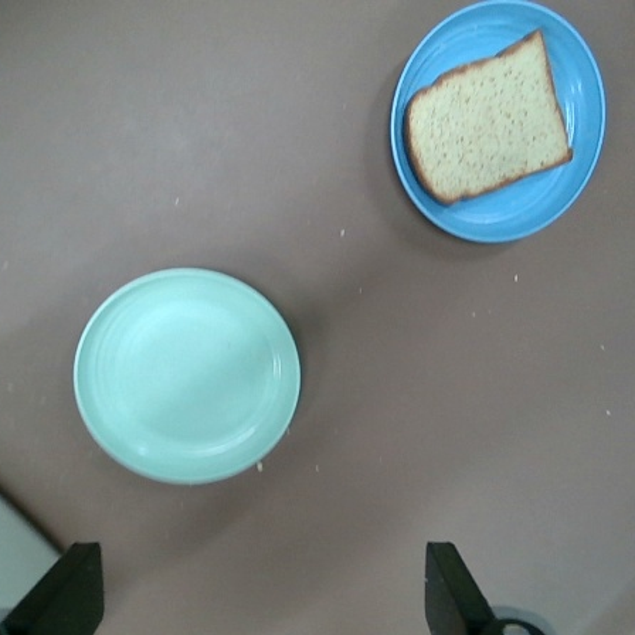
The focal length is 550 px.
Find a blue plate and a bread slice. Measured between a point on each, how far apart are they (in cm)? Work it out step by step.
Blue plate: at (515, 211), depth ~ 51.0 cm
Bread slice: at (484, 128), depth ~ 47.4 cm
Difference across the image ~ 7.6 cm
Depth difference = 51.0 - 47.4 = 3.6 cm
Straight-line distance = sqrt(difference across the image**2 + depth difference**2) = sqrt(7.6**2 + 3.6**2) = 8.4 cm
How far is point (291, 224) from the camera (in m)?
0.494
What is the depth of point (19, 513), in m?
0.518
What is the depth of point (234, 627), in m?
0.587
